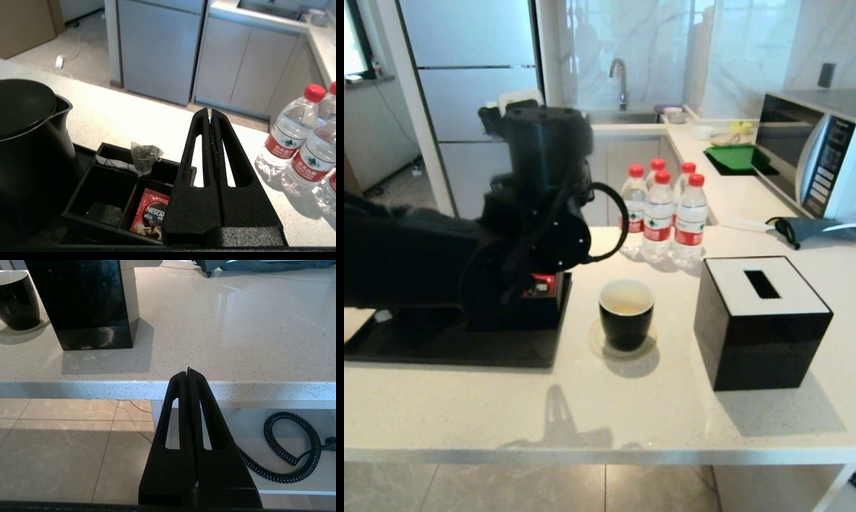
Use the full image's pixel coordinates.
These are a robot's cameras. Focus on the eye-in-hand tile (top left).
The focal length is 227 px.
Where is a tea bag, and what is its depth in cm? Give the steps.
Position in the image: (145, 156)
Endpoints: (142, 175), (147, 145)
Apparent size = √((147 - 142)² + (175 - 145)²) = 30 px
Physical size ≈ 4.5 cm
Depth = focal length × physical size / apparent size = 227 × 4.5 / 30 = 34.0 cm
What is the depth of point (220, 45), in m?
1.706
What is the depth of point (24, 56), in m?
2.359
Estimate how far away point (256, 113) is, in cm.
198.5
